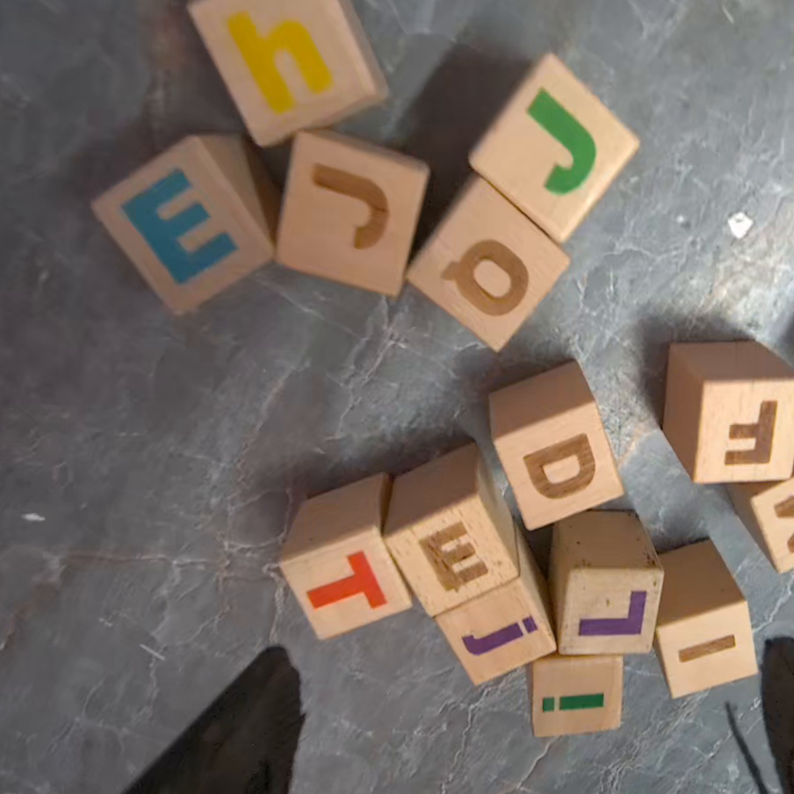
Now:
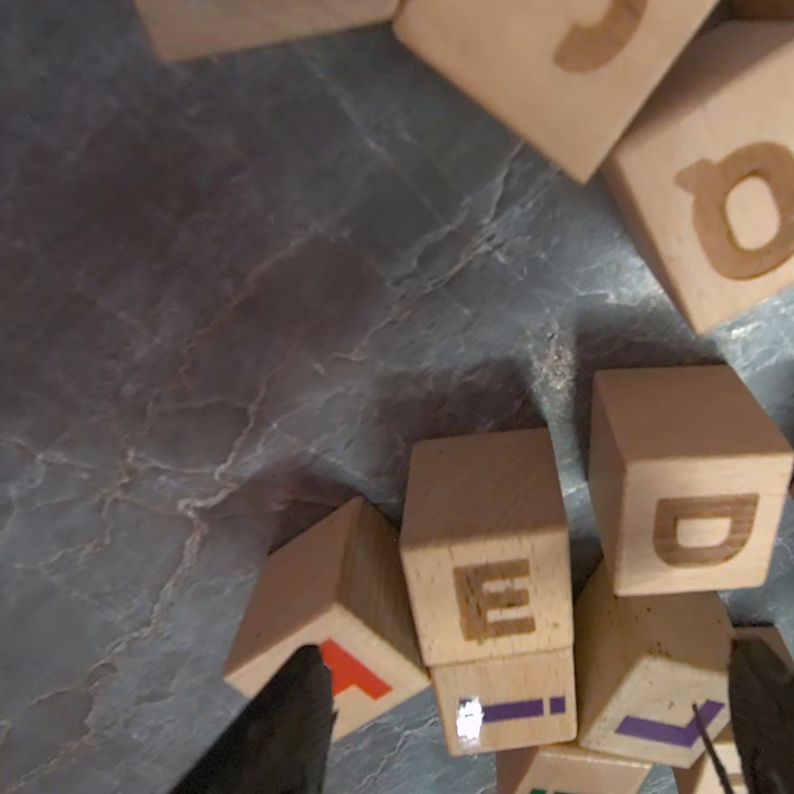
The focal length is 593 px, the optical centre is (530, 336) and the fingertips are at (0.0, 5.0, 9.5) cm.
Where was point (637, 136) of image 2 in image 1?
[413, 264]
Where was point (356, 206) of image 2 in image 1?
[309, 347]
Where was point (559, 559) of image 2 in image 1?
[481, 515]
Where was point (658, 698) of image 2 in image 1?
[595, 599]
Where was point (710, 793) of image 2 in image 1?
[677, 671]
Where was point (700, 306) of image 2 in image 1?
[490, 336]
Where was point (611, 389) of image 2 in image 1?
[495, 402]
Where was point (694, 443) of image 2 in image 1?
[531, 415]
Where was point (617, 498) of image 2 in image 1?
[504, 465]
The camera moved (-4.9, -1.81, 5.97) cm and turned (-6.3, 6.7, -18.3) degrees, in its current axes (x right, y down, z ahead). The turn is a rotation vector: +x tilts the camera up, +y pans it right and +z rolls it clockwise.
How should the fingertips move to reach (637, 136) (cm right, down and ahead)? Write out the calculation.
In image 1: (413, 264)
Lens distortion: small
Corrected for the turn = (413, 264) rotated by (6.3, -6.7, 18.3) degrees = (378, 148)
Parallax in x = 378 - 637 = -259 px
Pixels from centre = 378 - 530 = -152 px
Depth = (focal length * move right - pixels from centre * move ahead) / parallax = (593 * (-4.9) - (-152) * 5.97) / (-259) = (-2905.7 - (-907.44)) / (-259) = -1998.26 / (-259) = 7.7 cm
Right of the camera ~ 1.4 cm
Down from the camera ~ -2.4 cm
Offset = (right, down, depth) - fingertips = (1.4, -2.4, 7.7) - (0.0, 5.0, 9.5) = (1.4, -7.4, -1.8) cm
Between the fingers? no
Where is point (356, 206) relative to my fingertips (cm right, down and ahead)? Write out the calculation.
In image 1: (309, 347)
Lens distortion: small
Corrected for the turn = (309, 347) rotated by (6.3, -6.7, 18.3) degrees = (243, 195)
Parallax in x = 243 - 356 = -113 px
Pixels from centre = 243 - 530 = -287 px
Depth = (focal length * move right - pixels from centre * move ahead) / parallax = (593 * (-4.9) - (-287) * 5.97) / (-113) = (-2905.7 - (-1713.39)) / (-113) = -1192.31 / (-113) = 10.6 cm
Right of the camera = (x - centre x) * depth / focal length = (356 - 530) * 10.6 / 593 = -3.1 cm
Down from the camera = (y - centre y) * depth / focal length = (206 - 336) * 10.6 / 593 = -2.3 cm
Offset = (right, down, depth) - fingertips = (-3.1, -2.3, 10.6) - (0.0, 5.0, 9.5) = (-3.1, -7.3, 1.1) cm
Between the fingers? no
